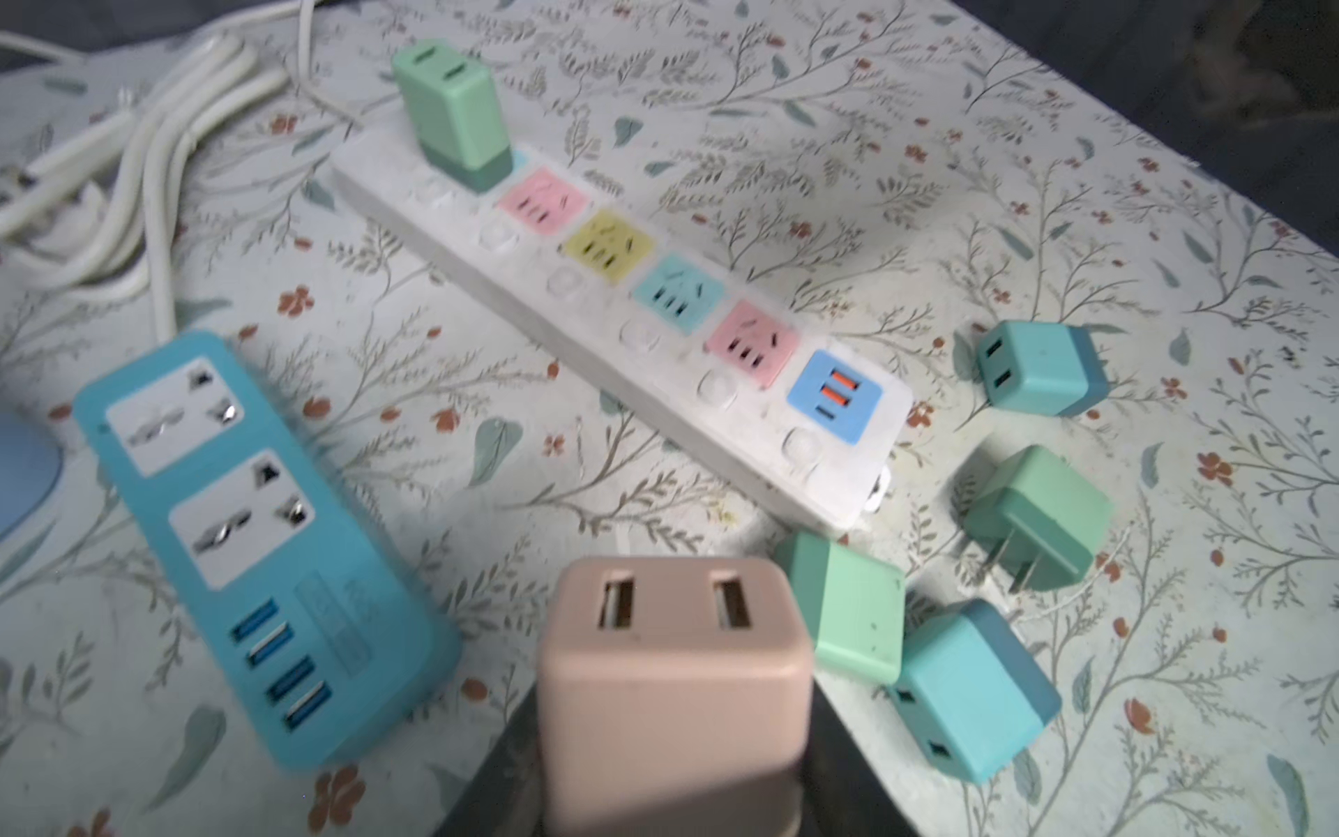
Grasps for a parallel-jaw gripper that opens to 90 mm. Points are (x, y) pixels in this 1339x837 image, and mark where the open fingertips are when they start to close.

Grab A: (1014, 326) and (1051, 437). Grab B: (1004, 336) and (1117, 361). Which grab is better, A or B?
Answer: A

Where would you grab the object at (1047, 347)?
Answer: [[977, 312], [1016, 443]]

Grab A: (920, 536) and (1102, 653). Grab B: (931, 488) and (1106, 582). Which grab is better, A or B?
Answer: B

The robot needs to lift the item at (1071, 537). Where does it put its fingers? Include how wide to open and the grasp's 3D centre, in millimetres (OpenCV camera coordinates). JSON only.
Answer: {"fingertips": [[958, 468], [1082, 587]], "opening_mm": 66, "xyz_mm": [158, 46, 214]}

